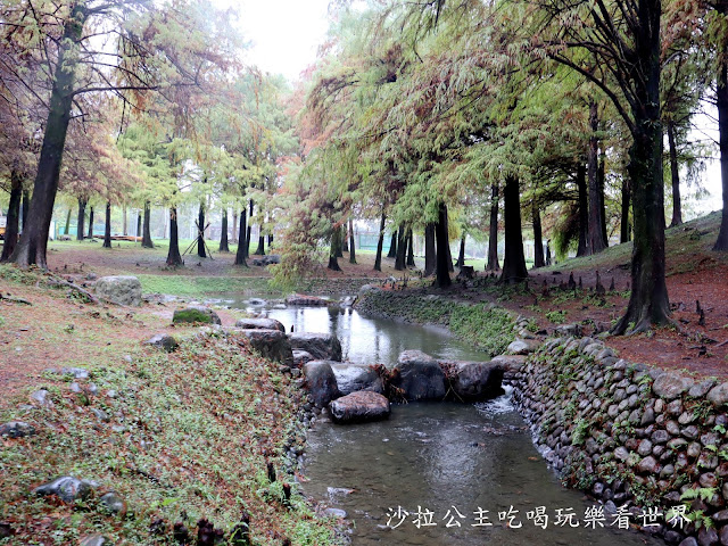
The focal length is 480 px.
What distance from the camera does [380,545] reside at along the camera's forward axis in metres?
3.98

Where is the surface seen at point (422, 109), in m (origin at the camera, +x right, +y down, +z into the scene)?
(0.94, -2.61, 7.72)

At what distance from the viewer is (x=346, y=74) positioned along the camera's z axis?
1473cm

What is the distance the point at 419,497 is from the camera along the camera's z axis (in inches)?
190

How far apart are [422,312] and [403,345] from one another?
438 centimetres

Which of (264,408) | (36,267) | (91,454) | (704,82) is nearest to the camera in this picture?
(91,454)

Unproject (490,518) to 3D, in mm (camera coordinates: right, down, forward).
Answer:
(1175, 2271, 4480)

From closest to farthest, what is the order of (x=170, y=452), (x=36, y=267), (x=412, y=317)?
(x=170, y=452) < (x=36, y=267) < (x=412, y=317)

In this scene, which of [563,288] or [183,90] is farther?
[563,288]

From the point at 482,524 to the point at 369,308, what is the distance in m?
15.4

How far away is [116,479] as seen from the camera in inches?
123

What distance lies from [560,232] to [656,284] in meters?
21.3

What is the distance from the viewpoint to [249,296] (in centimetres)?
2262

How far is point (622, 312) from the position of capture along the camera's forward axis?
9.80m

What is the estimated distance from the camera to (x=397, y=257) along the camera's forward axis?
32594 millimetres

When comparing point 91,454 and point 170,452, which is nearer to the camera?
point 91,454

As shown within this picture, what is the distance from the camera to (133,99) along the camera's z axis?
11125 millimetres

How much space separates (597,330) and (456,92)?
4685 mm

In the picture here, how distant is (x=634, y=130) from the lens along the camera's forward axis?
7.49 m

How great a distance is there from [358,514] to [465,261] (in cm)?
4564

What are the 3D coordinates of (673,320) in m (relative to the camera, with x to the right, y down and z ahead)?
(4.59, 0.70, 7.16)

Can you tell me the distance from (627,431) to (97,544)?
474 cm

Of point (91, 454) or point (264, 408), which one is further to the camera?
point (264, 408)
